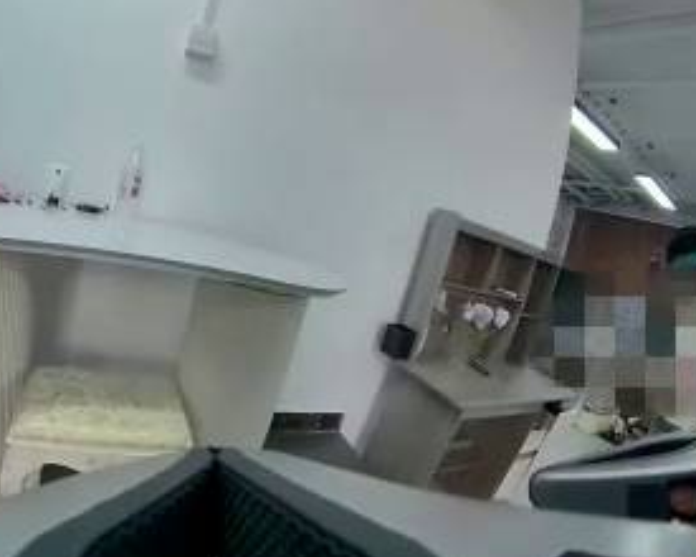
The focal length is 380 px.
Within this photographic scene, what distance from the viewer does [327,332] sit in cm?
144.3

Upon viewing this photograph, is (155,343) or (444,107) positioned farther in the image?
(444,107)

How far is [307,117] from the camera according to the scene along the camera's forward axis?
3.918 ft

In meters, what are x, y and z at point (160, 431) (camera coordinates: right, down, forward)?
(-0.332, 0.296, 0.626)

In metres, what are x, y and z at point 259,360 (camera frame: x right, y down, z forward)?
(-0.192, 0.188, 0.840)

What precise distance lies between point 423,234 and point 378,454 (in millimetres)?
917

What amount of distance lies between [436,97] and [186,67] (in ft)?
3.134

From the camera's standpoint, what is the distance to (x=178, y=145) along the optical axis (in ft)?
3.259

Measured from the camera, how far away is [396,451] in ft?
5.000

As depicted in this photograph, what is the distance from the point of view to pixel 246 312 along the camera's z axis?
80.0cm

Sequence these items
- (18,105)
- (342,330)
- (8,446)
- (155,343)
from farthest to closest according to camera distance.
(342,330), (155,343), (18,105), (8,446)

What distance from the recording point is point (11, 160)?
734mm

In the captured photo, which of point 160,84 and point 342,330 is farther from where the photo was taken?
point 342,330

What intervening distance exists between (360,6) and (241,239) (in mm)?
924

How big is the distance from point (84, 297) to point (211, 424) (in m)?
0.558

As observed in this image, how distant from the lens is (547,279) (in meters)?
1.940

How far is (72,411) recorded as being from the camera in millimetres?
549

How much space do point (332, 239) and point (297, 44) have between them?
0.661m

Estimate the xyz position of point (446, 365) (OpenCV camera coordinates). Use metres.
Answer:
(0.414, 0.355, 1.639)

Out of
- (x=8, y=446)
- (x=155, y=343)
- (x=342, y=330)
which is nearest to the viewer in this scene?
(x=8, y=446)

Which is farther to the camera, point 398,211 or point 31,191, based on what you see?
point 398,211

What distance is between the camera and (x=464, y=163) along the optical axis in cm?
161.5

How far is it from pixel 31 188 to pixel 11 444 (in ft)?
2.356
